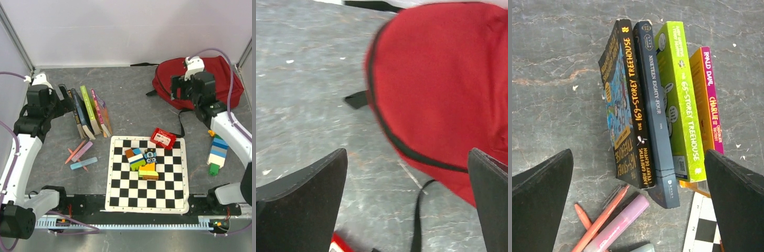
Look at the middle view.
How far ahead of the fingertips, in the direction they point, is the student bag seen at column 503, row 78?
18.5 cm
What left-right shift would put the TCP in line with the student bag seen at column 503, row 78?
right 14.0 cm
